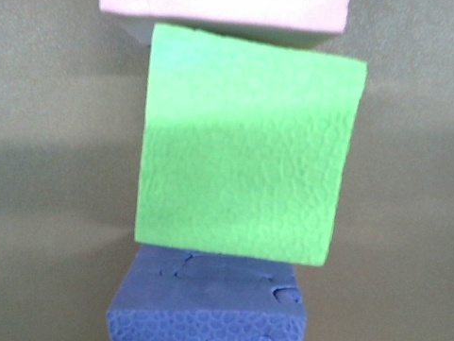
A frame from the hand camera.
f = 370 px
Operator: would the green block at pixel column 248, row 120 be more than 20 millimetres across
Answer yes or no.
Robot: Yes
